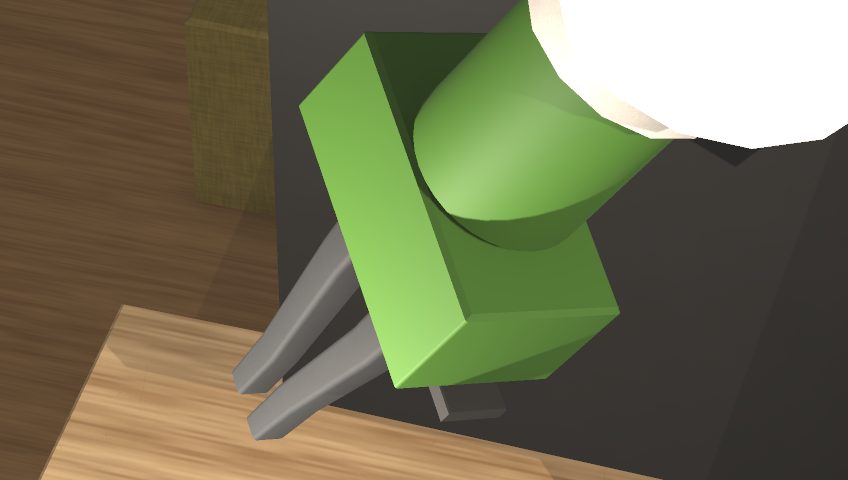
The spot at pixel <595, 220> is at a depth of 131 centimeters.
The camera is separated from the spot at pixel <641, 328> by 135 centimeters.
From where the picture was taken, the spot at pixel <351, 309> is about 139 centimeters away.
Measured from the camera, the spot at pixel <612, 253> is 132 centimeters away.
